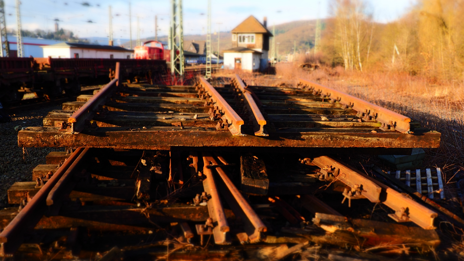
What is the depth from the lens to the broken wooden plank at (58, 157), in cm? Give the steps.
Edge pixels: (45, 156), (69, 156)
Physical size across the view ~ 30.8 cm
Size in pixels = 69 - 45 = 24 px
Focal length ~ 300 px
Depth = focal length * physical size / size in pixels = 300 * 30.8 / 24 = 385.0 cm
